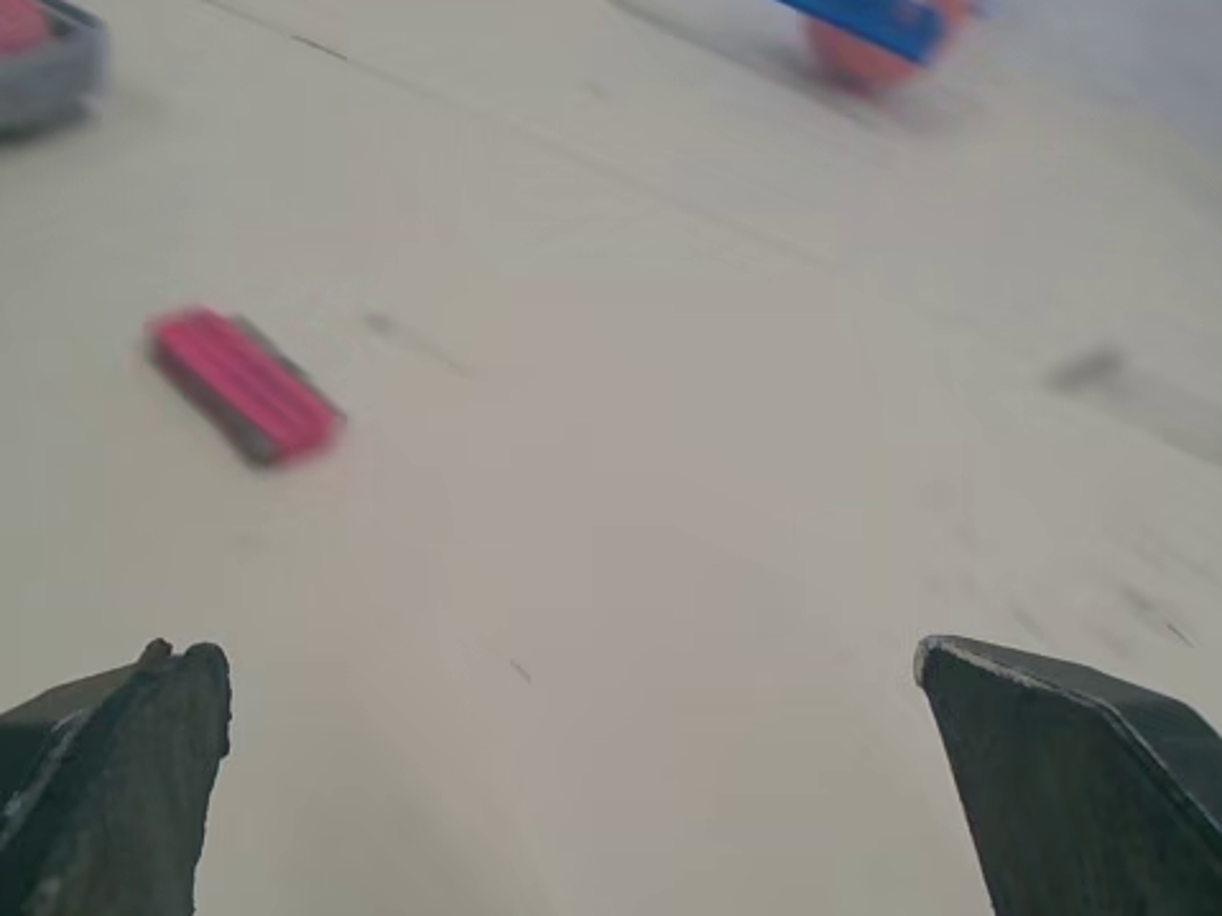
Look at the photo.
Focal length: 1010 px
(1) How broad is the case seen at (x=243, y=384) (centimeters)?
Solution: roughly 2.1 centimeters
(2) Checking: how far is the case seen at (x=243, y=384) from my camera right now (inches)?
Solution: roughly 8.4 inches
